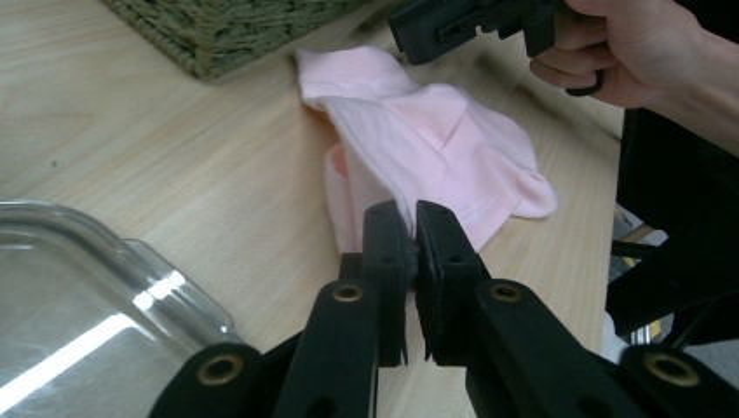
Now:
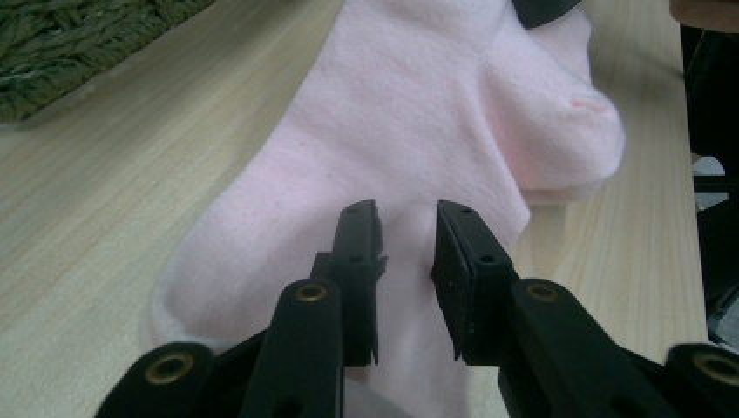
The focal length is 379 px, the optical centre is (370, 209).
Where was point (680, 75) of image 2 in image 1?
[618, 140]
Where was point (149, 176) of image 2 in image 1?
[278, 125]
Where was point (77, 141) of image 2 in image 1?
[240, 97]
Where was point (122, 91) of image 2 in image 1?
[263, 74]
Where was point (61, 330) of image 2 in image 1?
[236, 194]
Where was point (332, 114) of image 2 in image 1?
[384, 113]
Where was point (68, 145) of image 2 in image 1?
[236, 98]
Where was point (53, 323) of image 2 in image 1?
[232, 189]
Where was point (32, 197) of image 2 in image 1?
[219, 122]
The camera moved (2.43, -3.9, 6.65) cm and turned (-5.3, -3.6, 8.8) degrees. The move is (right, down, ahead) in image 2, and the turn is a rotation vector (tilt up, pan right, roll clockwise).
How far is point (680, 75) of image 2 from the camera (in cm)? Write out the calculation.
Same point in image 1: (618, 140)
Lens distortion: small
With the camera's turn undone = (618, 140) rotated by (5.3, 3.6, -8.8) degrees = (643, 57)
Disparity in x = 643 - 680 = -37 px
Pixels from centre = 643 - 370 = 273 px
Depth = (focal length * move right - pixels from centre * move ahead) / disparity = (379 * 2.43 - 273 * 6.65) / (-37) = (920.97 - 1815.45) / (-37) = -894.48 / (-37) = 24.2 cm
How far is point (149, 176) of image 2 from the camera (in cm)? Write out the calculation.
Same point in image 1: (278, 125)
Lens distortion: small
With the camera's turn undone = (278, 125) rotated by (5.3, 3.6, -8.8) degrees = (286, 103)
Disparity in x = 286 - 149 = 137 px
Pixels from centre = 286 - 370 = -84 px
Depth = (focal length * move right - pixels from centre * move ahead) / disparity = (379 * 2.43 - (-84) * 6.65) / 137 = (920.97 - (-558.6)) / 137 = 1479.57 / 137 = 10.8 cm
